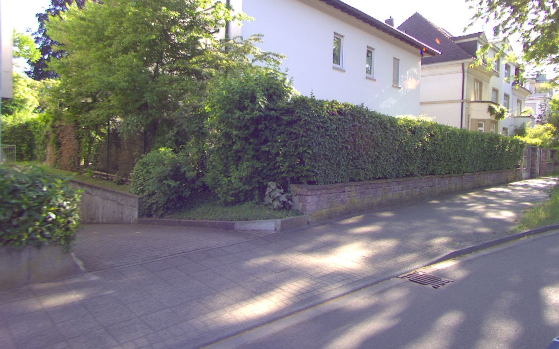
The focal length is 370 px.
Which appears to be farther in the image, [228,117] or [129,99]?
[129,99]

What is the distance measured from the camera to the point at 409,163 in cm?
999

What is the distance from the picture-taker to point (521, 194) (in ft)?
41.6

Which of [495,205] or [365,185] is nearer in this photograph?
[365,185]

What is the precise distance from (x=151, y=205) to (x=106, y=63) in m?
3.85

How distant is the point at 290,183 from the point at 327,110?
1.54m

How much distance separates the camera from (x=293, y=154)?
282 inches

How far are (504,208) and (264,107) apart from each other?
22.6 feet

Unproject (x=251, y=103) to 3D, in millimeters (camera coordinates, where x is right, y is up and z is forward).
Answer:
(-538, 1303, 7062)

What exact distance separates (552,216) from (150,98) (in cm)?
993

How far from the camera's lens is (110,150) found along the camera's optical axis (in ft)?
43.8

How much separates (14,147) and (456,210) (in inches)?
908

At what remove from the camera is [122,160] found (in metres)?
12.9

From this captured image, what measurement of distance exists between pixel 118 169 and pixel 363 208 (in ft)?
30.3

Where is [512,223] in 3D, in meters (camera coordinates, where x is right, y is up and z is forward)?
(4.81, -0.97, 8.02)

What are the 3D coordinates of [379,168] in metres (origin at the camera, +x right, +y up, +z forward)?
(2.32, 0.15, 8.80)

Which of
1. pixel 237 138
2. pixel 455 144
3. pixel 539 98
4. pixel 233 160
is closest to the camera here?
pixel 237 138

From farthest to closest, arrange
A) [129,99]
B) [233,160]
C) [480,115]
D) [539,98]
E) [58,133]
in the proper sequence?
[539,98] → [480,115] → [58,133] → [129,99] → [233,160]

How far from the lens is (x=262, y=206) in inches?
286

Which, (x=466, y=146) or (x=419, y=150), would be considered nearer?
(x=419, y=150)

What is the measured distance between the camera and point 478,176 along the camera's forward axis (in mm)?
14332

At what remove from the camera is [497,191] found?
13.4m

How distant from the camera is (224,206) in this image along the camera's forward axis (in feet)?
25.3
